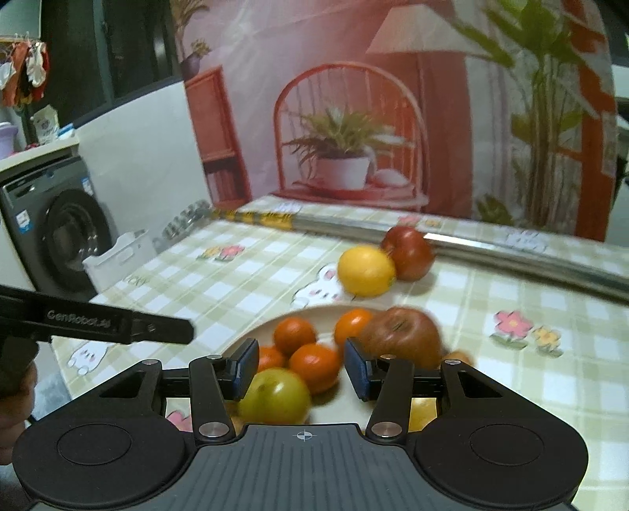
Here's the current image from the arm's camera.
The estimated depth of the red apple at <409, 252> from the camera is 0.297 m.
Of the yellow lemon at <366, 270> and pixel <270, 224>, the lower depth value goes to the yellow lemon at <366, 270>.
Of pixel <266, 186> and pixel <338, 59>, the one with the larger depth is pixel <266, 186>.
The real-world distance between pixel <338, 59> and the red apple at <409, 252> is approximately 0.553 m.
From the lens, pixel <473, 483> is about 0.035 m away.
